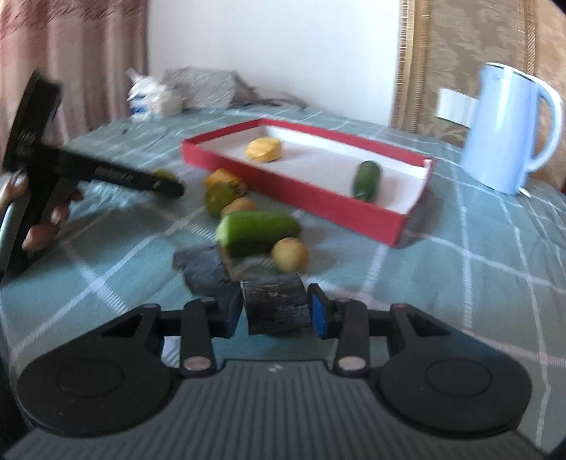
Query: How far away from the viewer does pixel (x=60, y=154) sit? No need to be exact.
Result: 16cm.
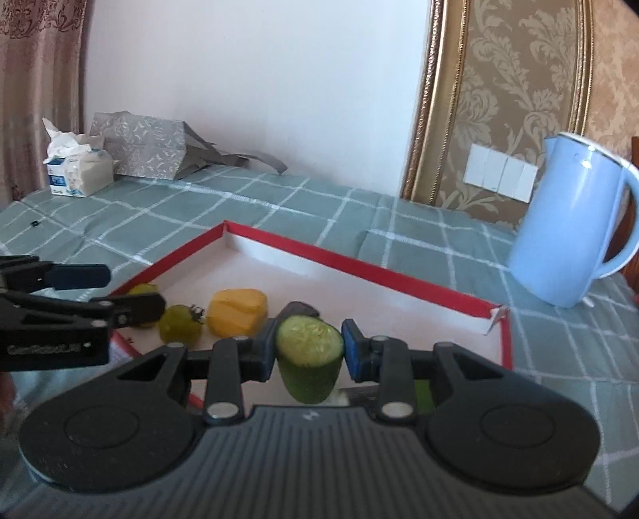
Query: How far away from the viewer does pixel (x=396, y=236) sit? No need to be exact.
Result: 42cm.
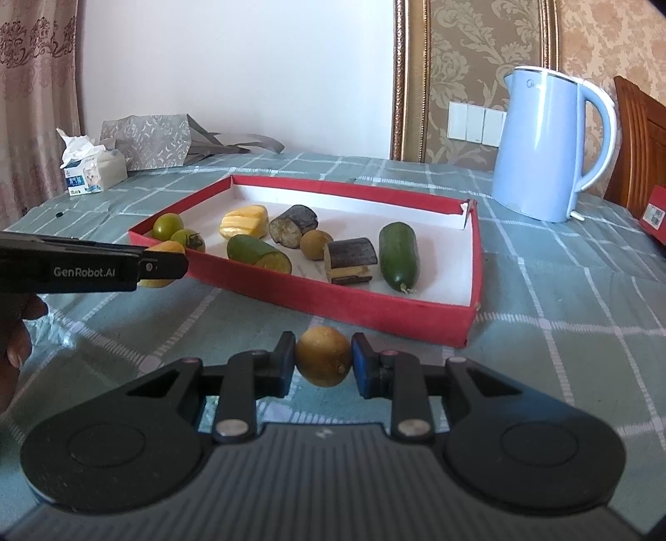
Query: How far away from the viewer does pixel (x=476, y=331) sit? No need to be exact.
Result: 20cm.
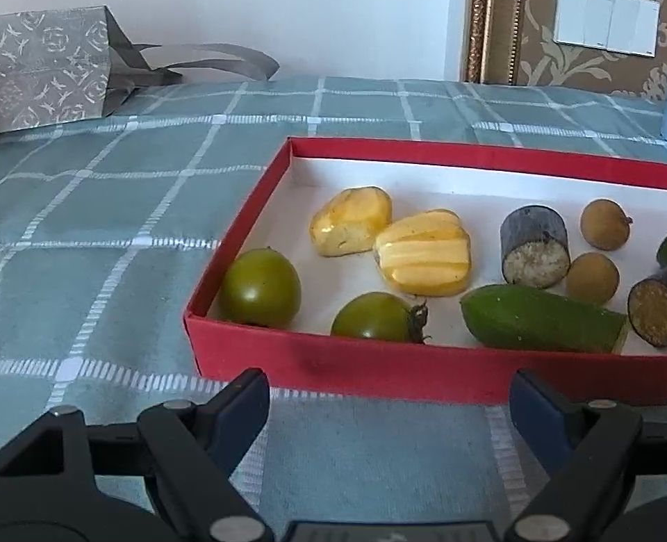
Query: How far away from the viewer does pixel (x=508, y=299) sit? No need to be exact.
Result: 20cm.
